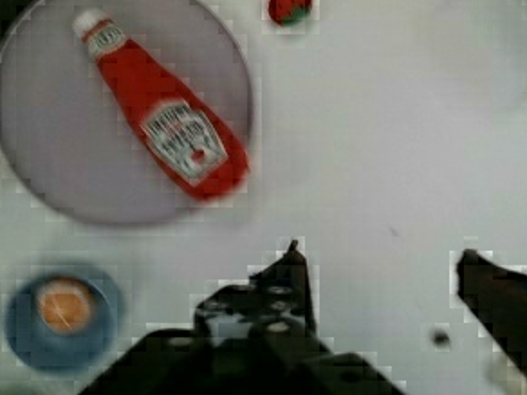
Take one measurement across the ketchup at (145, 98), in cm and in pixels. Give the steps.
Actual size ≈ 21.4 cm
Edges: (75, 28), (233, 186)
Size in pixels = √((233 − 75)² + (186 − 28)²) = 223 px
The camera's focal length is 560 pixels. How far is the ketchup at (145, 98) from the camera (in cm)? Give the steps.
Depth = focal length × actual size / size in pixels = 560 × 21.4 / 223 = 53.7 cm
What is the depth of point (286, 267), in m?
0.14
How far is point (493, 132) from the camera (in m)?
0.55
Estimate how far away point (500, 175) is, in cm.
54.5
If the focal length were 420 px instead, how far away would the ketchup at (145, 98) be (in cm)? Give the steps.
Depth = focal length × actual size / size in pixels = 420 × 21.4 / 223 = 40.3 cm
